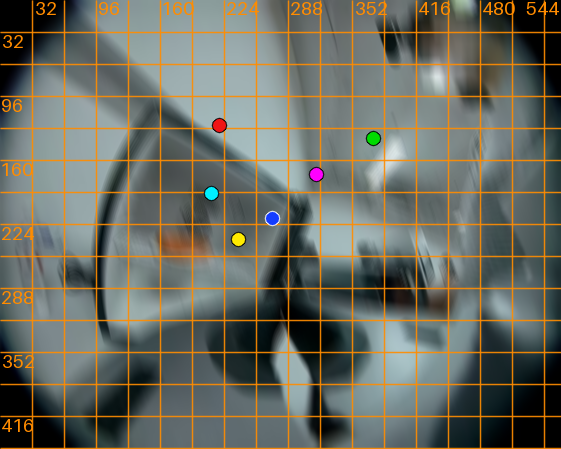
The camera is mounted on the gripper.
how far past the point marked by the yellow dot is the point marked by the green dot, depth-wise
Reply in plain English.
Approximately 1246 mm.
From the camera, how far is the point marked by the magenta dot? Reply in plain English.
Looks like 3437 mm.
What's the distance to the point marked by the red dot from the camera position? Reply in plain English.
622 mm.
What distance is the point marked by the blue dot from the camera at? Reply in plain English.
Approximately 423 mm.
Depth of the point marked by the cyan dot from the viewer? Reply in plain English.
I'd say 416 mm.
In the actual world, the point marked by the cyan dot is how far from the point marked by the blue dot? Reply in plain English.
Around 228 mm, point to point.
